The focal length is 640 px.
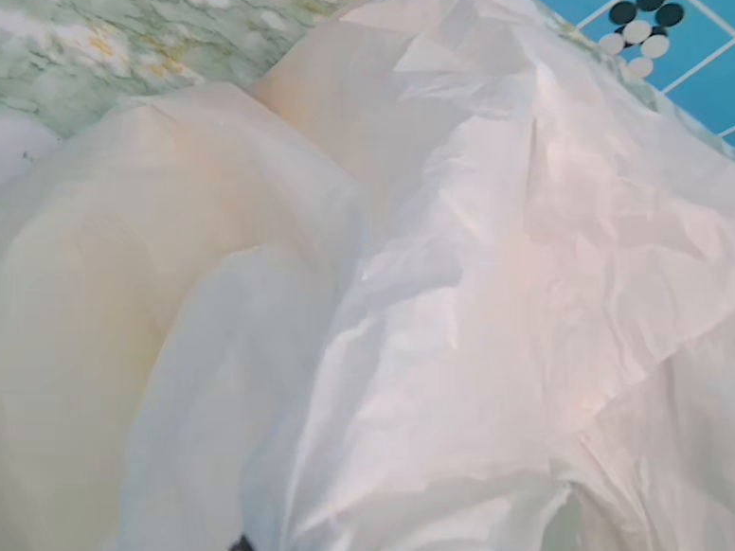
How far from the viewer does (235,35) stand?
36.2 cm

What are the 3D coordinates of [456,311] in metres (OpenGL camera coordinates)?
(0.014, -0.005, -0.113)

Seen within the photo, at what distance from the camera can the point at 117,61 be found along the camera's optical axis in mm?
305

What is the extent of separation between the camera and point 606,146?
19.3 centimetres

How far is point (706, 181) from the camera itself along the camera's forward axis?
0.690ft

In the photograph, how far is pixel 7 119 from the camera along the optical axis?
25.7 centimetres

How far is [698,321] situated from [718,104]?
0.61 meters

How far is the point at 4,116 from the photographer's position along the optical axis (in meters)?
0.26

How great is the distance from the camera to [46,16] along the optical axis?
28.8 cm

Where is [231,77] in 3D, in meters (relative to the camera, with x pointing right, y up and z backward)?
(-0.078, 0.107, -0.348)

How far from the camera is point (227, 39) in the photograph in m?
0.36

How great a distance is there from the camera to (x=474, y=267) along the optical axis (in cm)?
12.2

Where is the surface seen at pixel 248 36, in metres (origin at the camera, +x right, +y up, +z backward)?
(-0.073, 0.137, -0.368)
